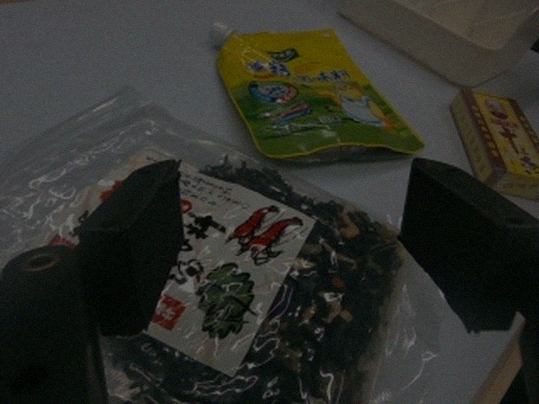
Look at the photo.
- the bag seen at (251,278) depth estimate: 177 millimetres
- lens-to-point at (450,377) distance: 190 millimetres
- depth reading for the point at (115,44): 350 millimetres
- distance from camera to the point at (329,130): 274 millimetres
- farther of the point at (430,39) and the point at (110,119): the point at (430,39)
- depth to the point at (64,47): 330 millimetres
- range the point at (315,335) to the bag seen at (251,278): 40 millimetres
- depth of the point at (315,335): 166 millimetres
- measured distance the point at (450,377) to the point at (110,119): 279 millimetres
